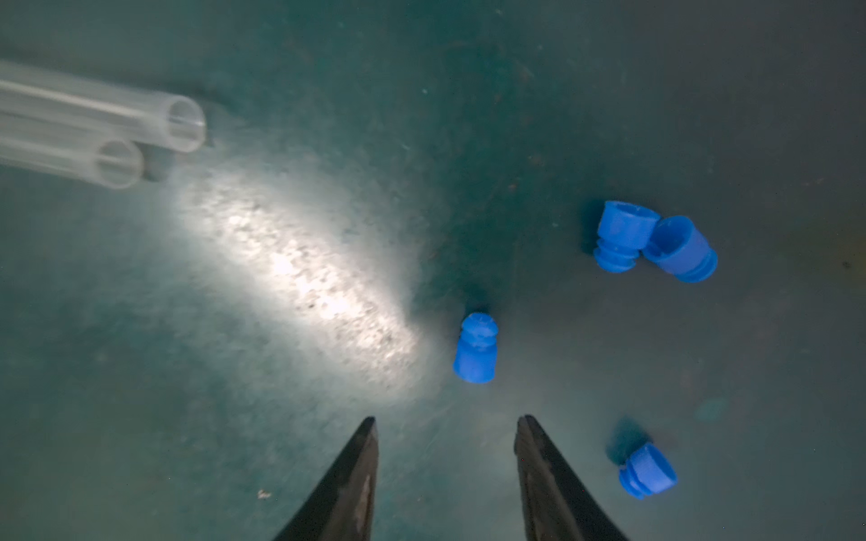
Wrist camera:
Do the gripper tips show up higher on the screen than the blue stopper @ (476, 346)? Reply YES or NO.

NO

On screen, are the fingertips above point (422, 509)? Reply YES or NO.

YES

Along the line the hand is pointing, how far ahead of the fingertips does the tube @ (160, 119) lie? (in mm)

45 mm

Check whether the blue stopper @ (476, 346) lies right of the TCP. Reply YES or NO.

YES

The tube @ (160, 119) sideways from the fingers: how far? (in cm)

Left by 9.4 cm

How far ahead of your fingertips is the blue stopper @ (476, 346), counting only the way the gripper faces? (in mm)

24 mm

